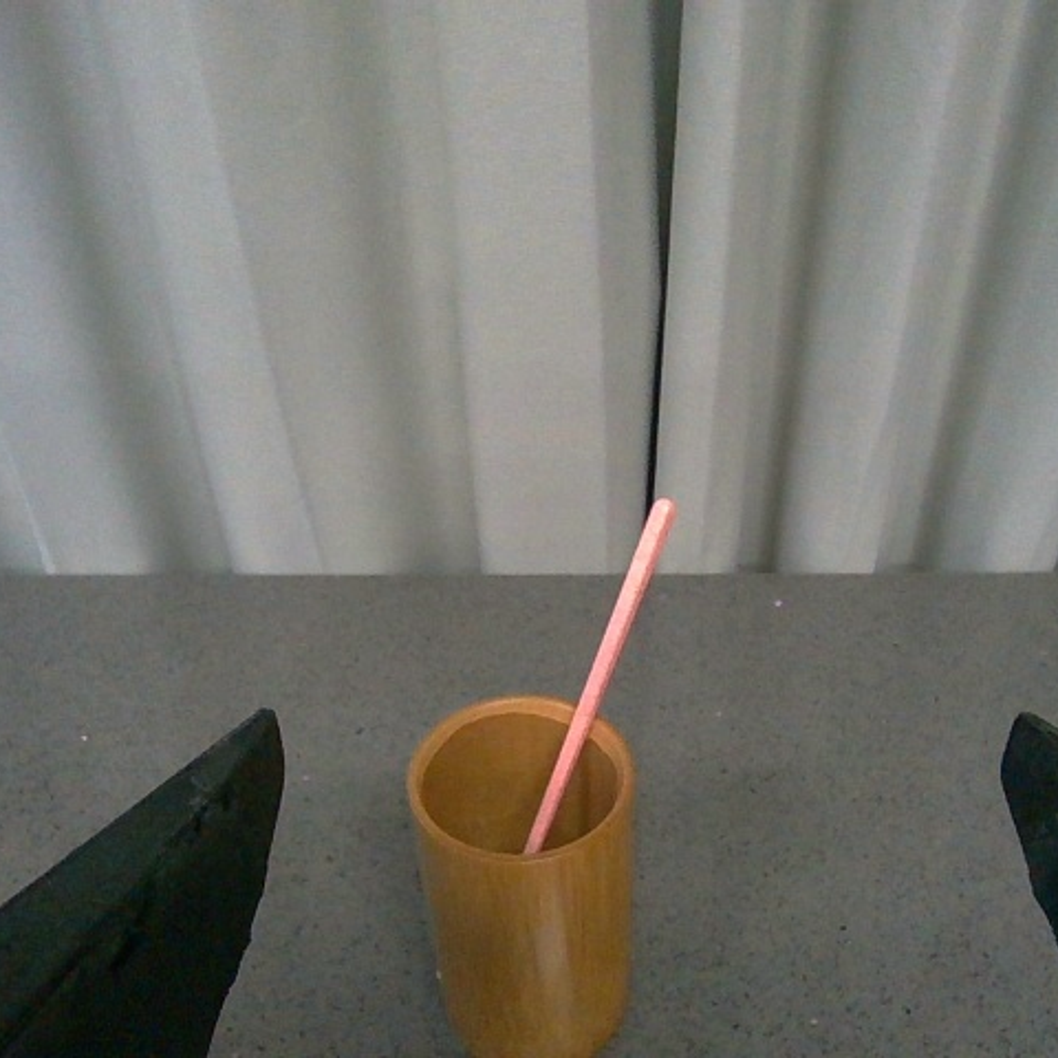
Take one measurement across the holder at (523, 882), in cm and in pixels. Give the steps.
Physical span ≈ 7.4 cm
Opposite edges: (422, 877), (631, 877)
Span in pixels = 631 - 422 = 209 px
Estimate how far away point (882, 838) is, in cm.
44.2
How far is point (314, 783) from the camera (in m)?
0.482
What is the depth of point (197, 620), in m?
0.621
